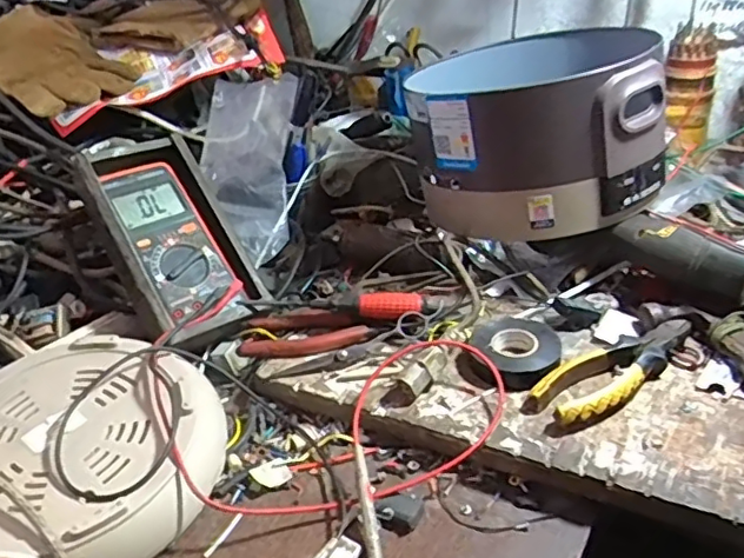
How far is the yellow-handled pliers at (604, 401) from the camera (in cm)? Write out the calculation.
Edges: (521, 411), (691, 326)
Physical size parallel to the image plane ~ 15.2 cm
Size in pixels = sqrt((691 - 521)**2 + (411 - 326)**2) = 190 px
Focal length ~ 660 px
Distance = focal length * physical size / size in pixels = 660 * 15.2 / 190 = 52.8 cm
